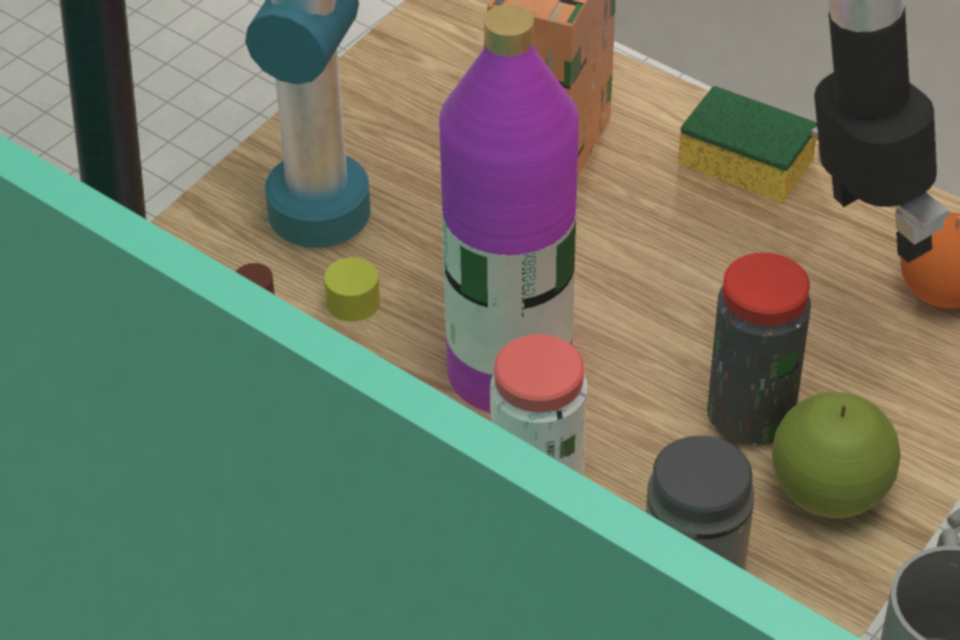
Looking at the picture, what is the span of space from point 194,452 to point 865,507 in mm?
534

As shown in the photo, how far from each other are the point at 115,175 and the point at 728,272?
0.40 meters

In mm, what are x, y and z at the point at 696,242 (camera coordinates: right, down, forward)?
(161, -58, 1631)

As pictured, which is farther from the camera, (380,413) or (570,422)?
(570,422)

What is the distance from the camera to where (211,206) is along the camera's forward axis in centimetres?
166.4

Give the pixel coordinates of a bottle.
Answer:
(506, 203)

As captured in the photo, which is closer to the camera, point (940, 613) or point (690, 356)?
point (940, 613)

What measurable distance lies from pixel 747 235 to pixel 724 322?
0.23m

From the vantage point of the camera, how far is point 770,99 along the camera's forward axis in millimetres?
2806

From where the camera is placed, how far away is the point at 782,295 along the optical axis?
1.41 meters

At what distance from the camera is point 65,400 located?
1115 millimetres

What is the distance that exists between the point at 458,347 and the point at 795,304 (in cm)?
23.6

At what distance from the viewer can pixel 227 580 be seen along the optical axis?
3.671ft

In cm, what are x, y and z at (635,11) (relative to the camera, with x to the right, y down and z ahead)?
(20.8, -41.3, 293.3)

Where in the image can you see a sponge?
(747, 143)

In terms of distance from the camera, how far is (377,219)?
1652 mm

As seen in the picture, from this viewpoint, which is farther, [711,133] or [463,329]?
[711,133]

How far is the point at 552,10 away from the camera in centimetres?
156.1

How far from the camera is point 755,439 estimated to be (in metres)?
1.48
